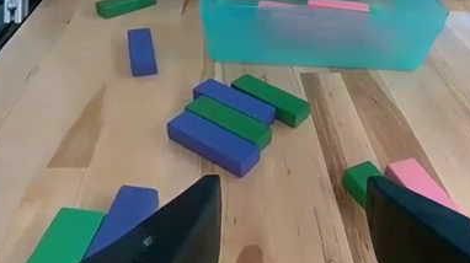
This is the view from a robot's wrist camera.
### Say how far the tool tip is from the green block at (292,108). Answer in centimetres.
24.3 centimetres

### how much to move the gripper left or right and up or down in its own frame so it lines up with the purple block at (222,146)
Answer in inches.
left by 1.7 inches / down by 2.7 inches

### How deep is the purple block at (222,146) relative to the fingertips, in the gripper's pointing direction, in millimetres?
184 millimetres

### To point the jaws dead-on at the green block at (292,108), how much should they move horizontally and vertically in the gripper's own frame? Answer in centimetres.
right by 1.2 centimetres / down by 5.5 centimetres

